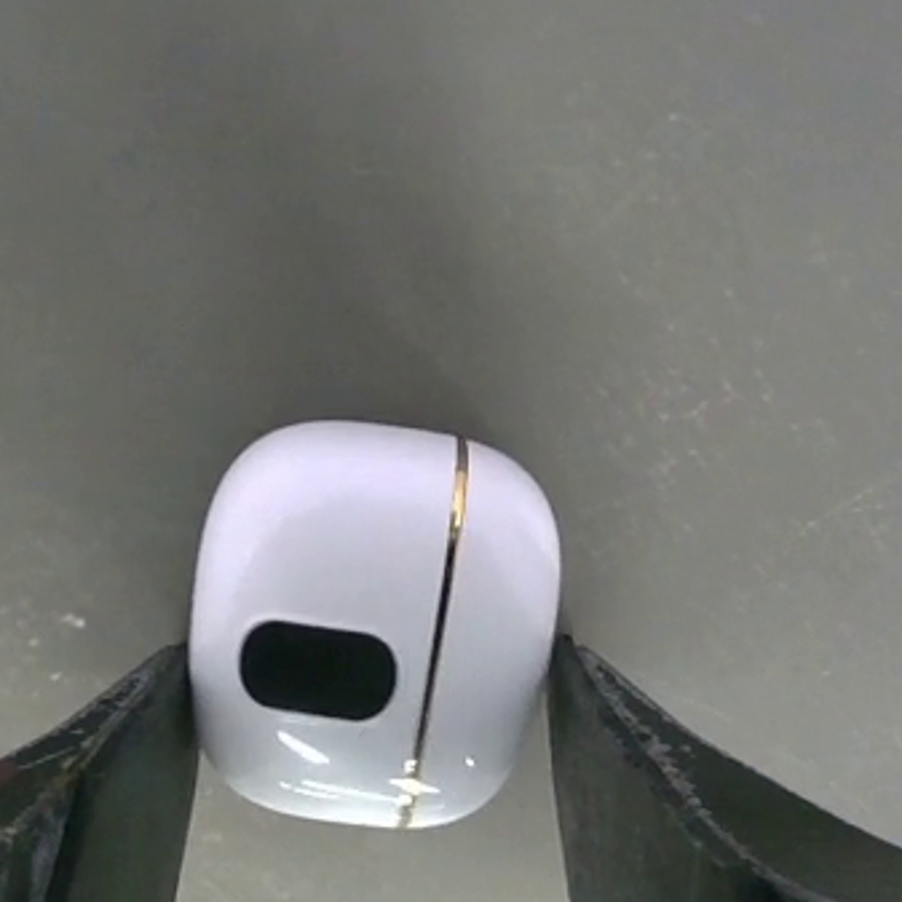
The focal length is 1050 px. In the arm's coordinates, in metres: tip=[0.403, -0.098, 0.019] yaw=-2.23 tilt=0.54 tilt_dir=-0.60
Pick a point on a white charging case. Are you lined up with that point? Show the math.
White charging case: at (381, 566)
Spot straight below the gripper: (375, 664)
Error right in the picture ≈ 0.001 m
Error up in the picture ≈ 0.023 m
Picture right, in the arm's axes = (cos(yaw), sin(yaw)) = (cos(-2.23), sin(-2.23)) = (-0.612, -0.790)
Picture up, in the arm's axes = (-sin(yaw), cos(yaw)) = (0.790, -0.612)
Move = error right × picture right + error up × picture up = 0.001 × (-0.612, -0.790) + 0.023 × (0.790, -0.612) = (0.018, -0.015) m
Goal = tip + move = (0.403, -0.098) + (0.018, -0.015) = (0.421, -0.113) m
Distance to move = √(0.018² + (-0.015)²) = 0.023 m
Lined up (within 0.02 m)? 0.023 ≥ 0.02, so no
